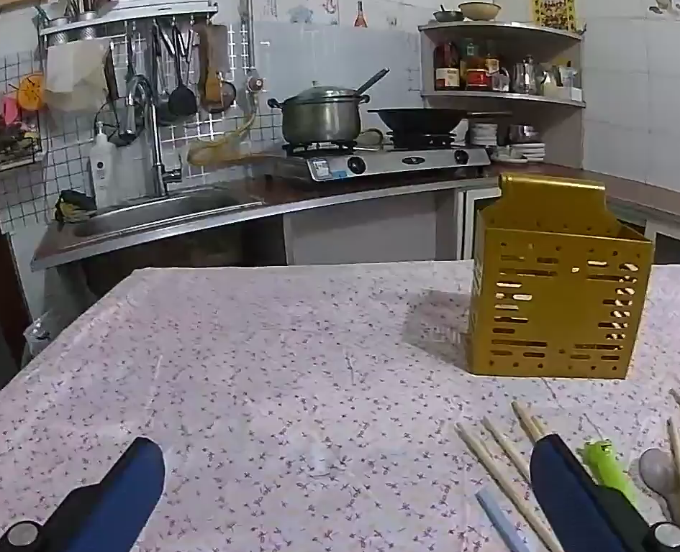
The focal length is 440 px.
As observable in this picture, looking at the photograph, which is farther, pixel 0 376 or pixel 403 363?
pixel 0 376

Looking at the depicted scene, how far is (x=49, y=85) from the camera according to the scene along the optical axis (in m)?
1.01

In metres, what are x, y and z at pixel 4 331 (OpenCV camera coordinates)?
(-1.214, 0.168, 1.266)

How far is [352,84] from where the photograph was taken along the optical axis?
5.651 ft

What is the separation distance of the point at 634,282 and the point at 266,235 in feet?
3.12

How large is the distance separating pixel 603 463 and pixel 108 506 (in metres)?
0.29

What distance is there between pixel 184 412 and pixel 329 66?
1623mm

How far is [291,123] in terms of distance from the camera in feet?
4.26

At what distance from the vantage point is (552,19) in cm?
170.6

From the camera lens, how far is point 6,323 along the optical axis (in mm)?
1267

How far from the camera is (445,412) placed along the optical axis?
32.3 cm

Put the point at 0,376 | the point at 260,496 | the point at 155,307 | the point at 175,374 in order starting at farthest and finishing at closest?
the point at 0,376
the point at 155,307
the point at 175,374
the point at 260,496

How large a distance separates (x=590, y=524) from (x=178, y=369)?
381 millimetres

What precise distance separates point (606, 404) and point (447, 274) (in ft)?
0.98

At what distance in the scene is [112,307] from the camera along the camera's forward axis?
511 millimetres

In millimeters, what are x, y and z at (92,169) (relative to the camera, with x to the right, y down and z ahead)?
(-792, -361, 1250)

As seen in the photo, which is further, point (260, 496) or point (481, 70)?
point (481, 70)

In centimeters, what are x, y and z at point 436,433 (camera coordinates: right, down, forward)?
(7.0, 11.4, 30.4)

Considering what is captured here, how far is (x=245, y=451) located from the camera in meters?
0.29

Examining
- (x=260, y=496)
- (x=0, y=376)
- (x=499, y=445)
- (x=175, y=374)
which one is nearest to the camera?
(x=260, y=496)

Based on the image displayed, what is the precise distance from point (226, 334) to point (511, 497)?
0.32 m

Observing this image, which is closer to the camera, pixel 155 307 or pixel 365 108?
pixel 155 307

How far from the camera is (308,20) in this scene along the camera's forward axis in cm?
154.0
